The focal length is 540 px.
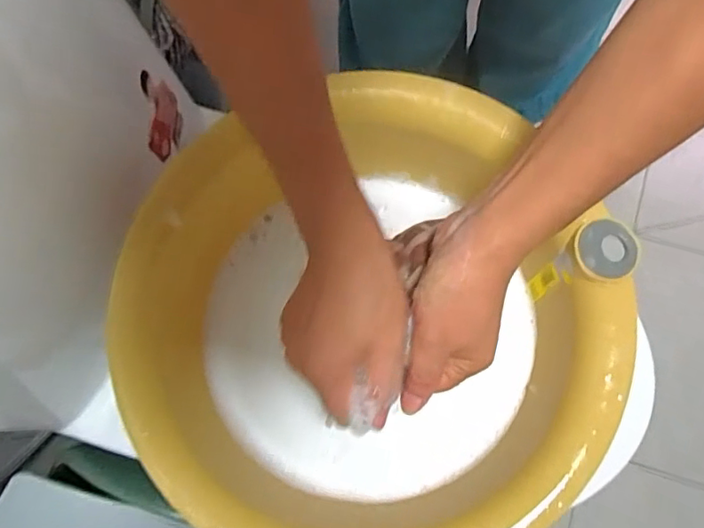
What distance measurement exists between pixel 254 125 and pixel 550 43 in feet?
1.36

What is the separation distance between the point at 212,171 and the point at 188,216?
3.9 centimetres

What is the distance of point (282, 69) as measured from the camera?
0.29m

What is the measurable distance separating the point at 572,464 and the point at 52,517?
49.6cm

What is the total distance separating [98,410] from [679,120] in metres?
0.55

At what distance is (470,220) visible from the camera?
293 mm

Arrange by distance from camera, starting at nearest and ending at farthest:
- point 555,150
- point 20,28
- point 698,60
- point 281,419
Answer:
point 698,60 < point 555,150 < point 20,28 < point 281,419

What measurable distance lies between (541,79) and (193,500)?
657mm

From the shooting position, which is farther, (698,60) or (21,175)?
(21,175)

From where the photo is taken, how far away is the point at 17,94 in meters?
0.39

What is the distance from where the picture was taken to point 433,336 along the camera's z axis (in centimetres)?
29.9

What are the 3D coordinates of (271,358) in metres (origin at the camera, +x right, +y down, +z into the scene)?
(-0.068, 0.082, 0.464)

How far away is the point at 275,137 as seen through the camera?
0.968 feet

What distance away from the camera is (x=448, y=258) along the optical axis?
0.29m

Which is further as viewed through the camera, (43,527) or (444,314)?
(43,527)

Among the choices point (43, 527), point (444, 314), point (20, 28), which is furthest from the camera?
point (43, 527)

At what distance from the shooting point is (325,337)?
0.30m

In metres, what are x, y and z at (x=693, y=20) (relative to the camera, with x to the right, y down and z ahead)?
(0.145, -0.103, 0.222)

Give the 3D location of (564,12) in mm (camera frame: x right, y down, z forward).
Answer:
(209, -246, 523)

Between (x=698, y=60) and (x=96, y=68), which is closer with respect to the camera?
(x=698, y=60)

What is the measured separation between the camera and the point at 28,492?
0.53 meters

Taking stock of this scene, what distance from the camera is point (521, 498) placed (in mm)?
357

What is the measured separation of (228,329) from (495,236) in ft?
0.90
